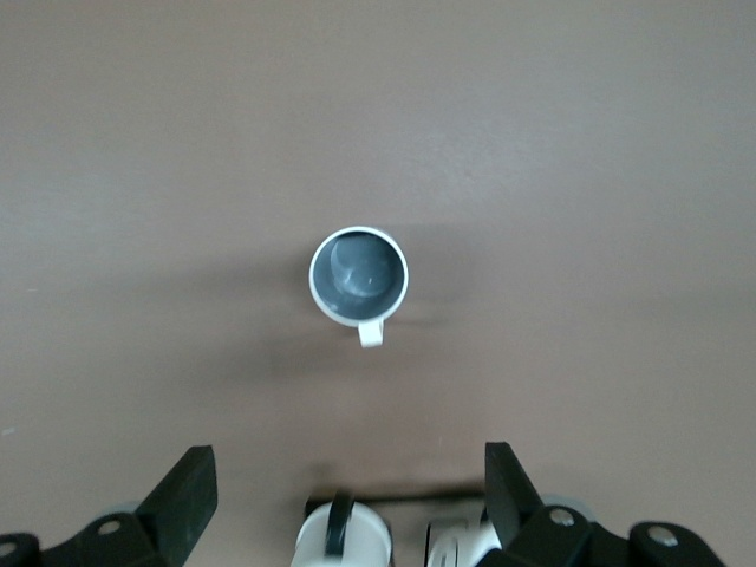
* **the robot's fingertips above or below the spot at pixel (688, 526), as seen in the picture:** Above.
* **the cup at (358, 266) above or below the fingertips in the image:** Above.
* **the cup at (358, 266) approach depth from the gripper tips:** 292 millimetres.
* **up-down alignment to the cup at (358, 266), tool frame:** 45 millimetres up.
